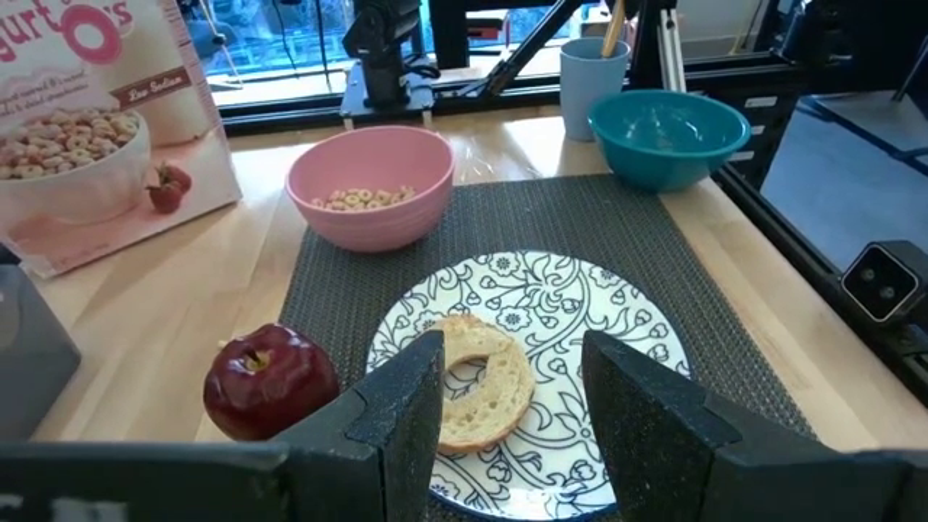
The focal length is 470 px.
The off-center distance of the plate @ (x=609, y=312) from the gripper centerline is 95 mm to the right.
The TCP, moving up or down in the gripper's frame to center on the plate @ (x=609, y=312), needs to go 98 mm down.
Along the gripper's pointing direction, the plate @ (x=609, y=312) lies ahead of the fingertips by 224 mm.
